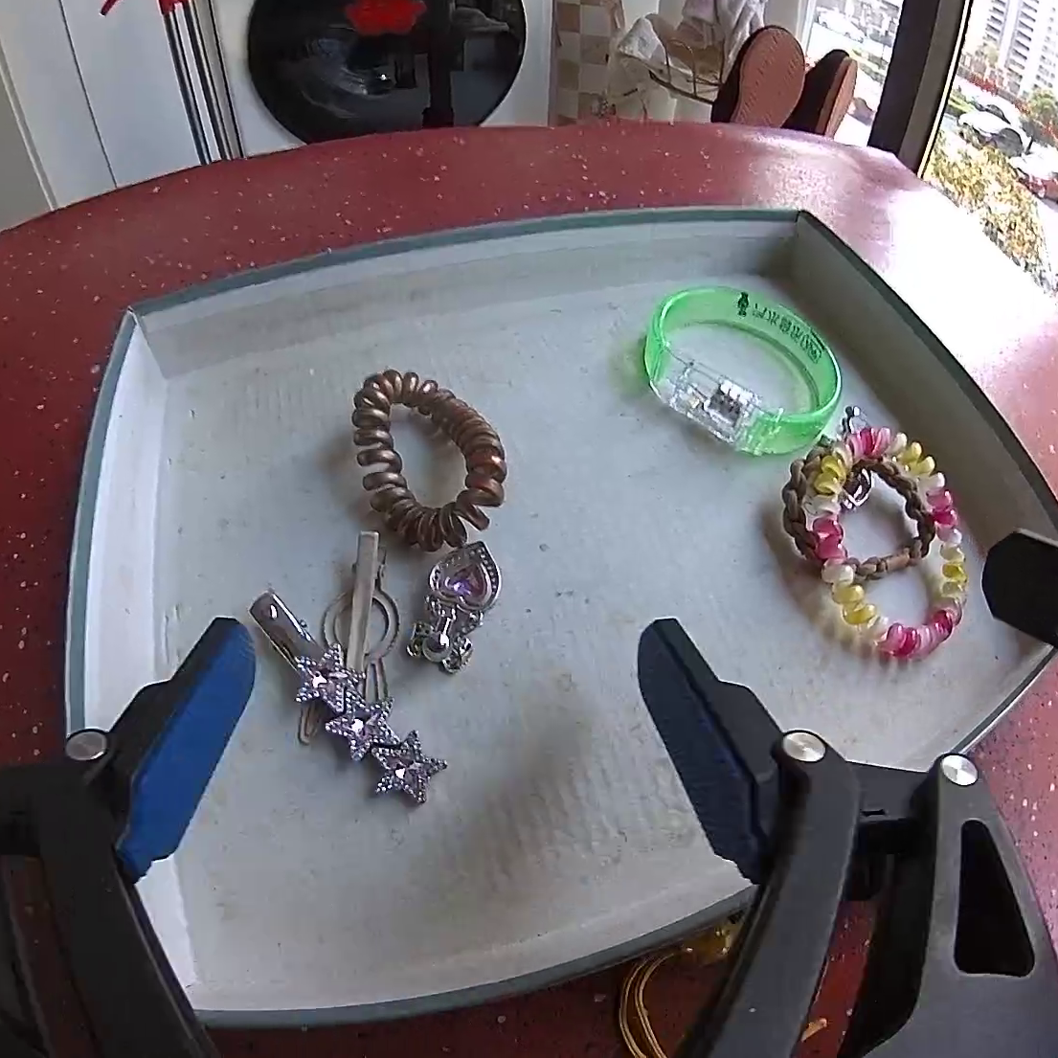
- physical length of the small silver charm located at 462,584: 3.3 cm
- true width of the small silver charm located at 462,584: 1.4 cm
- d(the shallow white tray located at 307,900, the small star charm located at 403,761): 4.2 cm
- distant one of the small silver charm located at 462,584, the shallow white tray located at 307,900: the small silver charm
